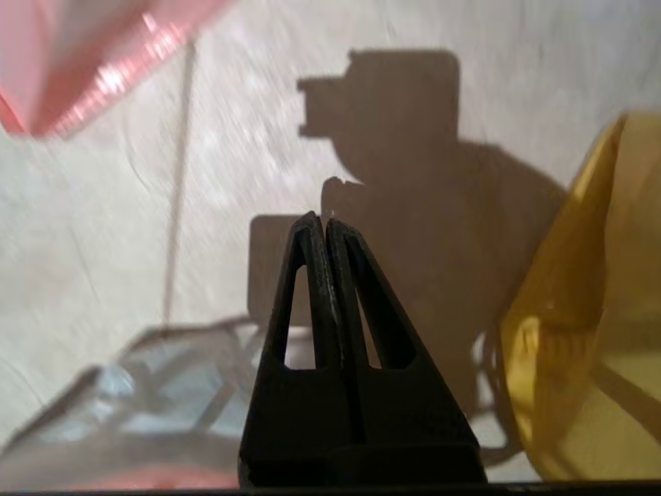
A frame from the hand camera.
How far from the camera would you say the spot at pixel [639, 138] is?
Roughly 7.4 inches.
Depth estimate for the spot at pixel [47, 138], please.
Its depth is about 7.9 inches.
Please identify which of the spot at pixel [93, 37] and the spot at pixel [151, 267] is nearest the camera.
It's the spot at pixel [93, 37].
Distance from camera to the spot at pixel [350, 176]: does it exceed 10 inches? Yes or no?
No.
The spot at pixel [39, 186] — depth?
8.1 inches, roughly.
Would you say the spot at pixel [123, 310] sits under 20 inches away from the camera? Yes or no?
Yes.
